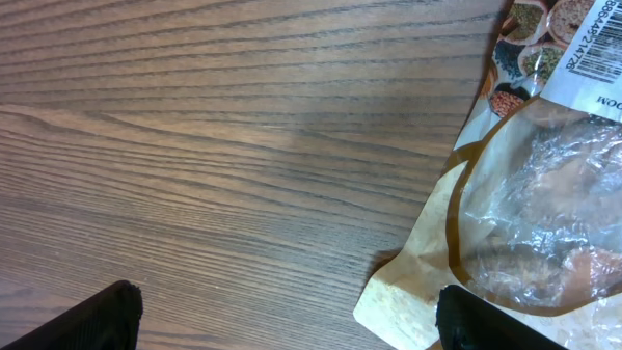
To separate the packet @ x=521, y=234 from the gripper, is it good advice to move the packet @ x=521, y=234 toward the camera image's right?
Yes
If the image centre were the origin and the x-axis pointed left, would the barcode label @ x=597, y=73's x value be negative or positive?
Negative
For the barcode label @ x=597, y=73 to stay on its side of the gripper but get farther away, must it move right or left in the camera's view?
Right
